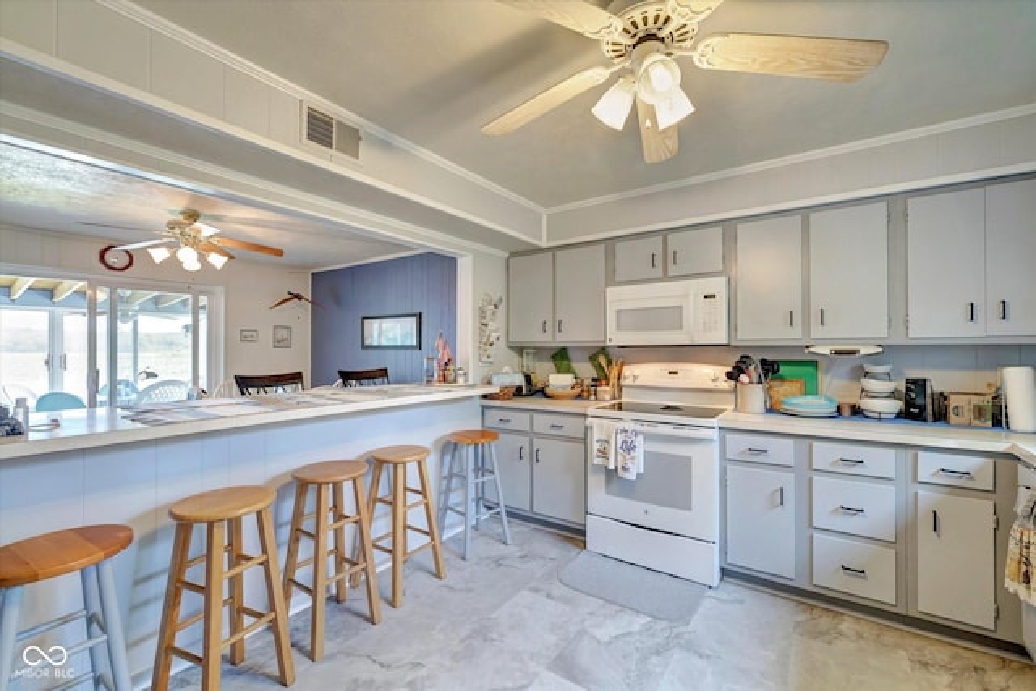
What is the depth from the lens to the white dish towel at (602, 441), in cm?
282.4
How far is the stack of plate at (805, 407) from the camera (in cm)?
256.3
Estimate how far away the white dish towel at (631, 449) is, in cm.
270.7
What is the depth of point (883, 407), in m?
2.456
